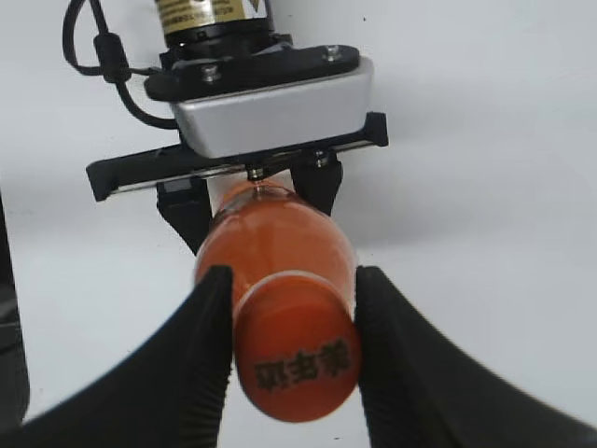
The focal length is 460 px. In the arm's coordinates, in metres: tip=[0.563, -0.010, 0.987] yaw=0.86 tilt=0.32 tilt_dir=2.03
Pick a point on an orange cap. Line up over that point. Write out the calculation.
Orange cap: at (298, 359)
Going straight down, the gripper lands at: (296, 303)
Gap right in the image ~ -0.003 m
Gap up in the image ~ -0.006 m
Image right, in the arm's axes = (cos(yaw), sin(yaw)) = (cos(0.86), sin(0.86)) = (0.652, 0.758)
Image up, in the arm's axes = (-sin(yaw), cos(yaw)) = (-0.758, 0.652)
Move = gap right * image right + gap up * image up = -0.003 * (0.652, 0.758) + (-0.006) * (-0.758, 0.652) = (0.003, -0.006) m
New position = tip + move = (0.563, -0.010) + (0.003, -0.006) = (0.566, -0.016) m
Distance to move = sqrt(0.003**2 + (-0.006)**2) = 0.007 m
Lined up before the move (within 0.02 m)? 0.007 < 0.02, so yes
